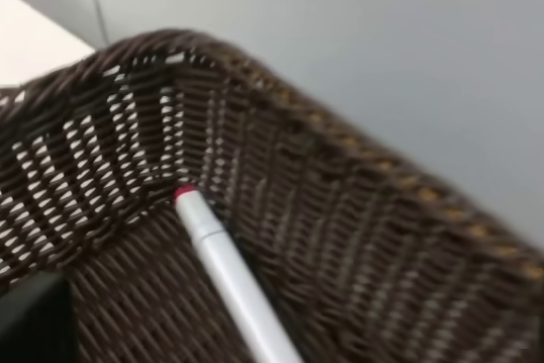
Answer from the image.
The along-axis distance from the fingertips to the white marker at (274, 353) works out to 14 centimeters.
